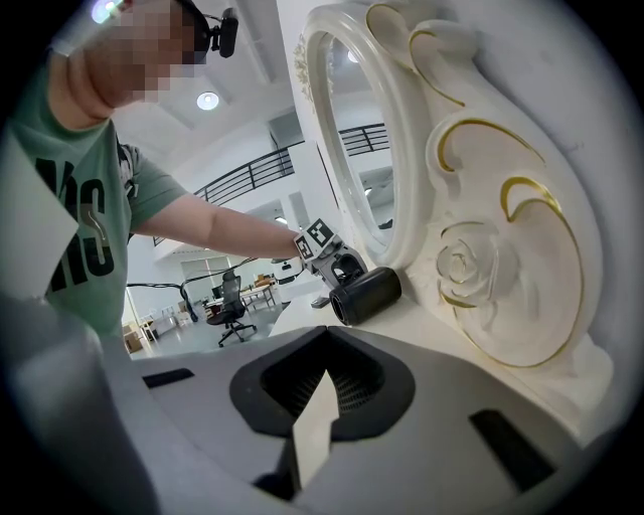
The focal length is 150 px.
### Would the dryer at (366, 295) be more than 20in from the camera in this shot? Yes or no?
no

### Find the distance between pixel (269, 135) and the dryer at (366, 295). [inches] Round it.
~182in

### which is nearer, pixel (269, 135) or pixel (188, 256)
pixel (269, 135)

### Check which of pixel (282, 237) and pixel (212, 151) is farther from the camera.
pixel (212, 151)

